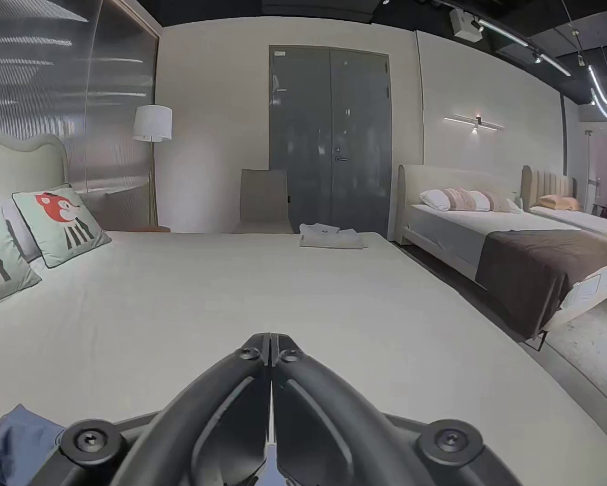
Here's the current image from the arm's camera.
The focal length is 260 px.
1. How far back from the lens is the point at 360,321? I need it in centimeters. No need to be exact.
Somewhere near 59 centimetres.
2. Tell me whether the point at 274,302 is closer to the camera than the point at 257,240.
Yes.
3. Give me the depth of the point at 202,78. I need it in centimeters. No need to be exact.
The camera is 238 centimetres from the point at 202,78.
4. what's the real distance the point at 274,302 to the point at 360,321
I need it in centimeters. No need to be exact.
23 centimetres
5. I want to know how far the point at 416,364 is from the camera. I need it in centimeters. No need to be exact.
That's 44 centimetres.
